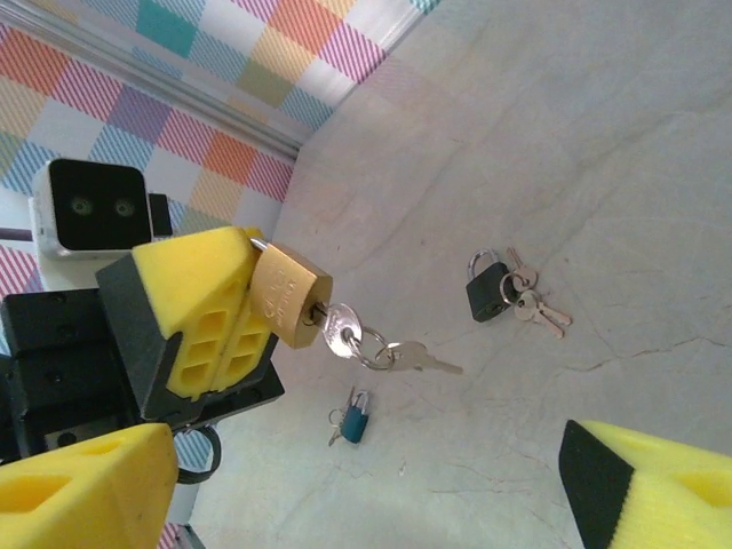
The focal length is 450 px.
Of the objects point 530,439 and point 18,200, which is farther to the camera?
point 18,200

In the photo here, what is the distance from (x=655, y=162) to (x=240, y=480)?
557mm

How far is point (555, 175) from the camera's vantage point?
0.952 feet

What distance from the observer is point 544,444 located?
23.1 cm

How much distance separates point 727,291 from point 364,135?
1.666 feet

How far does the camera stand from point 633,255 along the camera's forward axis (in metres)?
0.225

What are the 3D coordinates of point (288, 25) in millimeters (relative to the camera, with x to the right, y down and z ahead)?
(-108, -378, 674)

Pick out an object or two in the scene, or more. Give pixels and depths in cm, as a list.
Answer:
- silver key (342,328): 12.5 cm
- brass padlock (288,295): 13.0 cm
- black padlock (486,295): 28.8 cm
- marble table (595,172): 26.4 cm
- small teal padlock (356,421): 37.4 cm

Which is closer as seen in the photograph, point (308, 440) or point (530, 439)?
point (530, 439)

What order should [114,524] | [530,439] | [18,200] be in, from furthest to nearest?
[18,200] > [530,439] > [114,524]

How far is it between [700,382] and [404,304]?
0.761 ft

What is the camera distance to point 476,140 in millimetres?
383

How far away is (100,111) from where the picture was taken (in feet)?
2.575

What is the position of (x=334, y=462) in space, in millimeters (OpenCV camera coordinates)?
(-23, 165, 396)

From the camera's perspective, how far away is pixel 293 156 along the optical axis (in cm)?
95.1

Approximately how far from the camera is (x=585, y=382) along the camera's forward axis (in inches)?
8.82

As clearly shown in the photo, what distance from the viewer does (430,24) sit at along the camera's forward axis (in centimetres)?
56.1

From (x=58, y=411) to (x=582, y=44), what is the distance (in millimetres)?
371
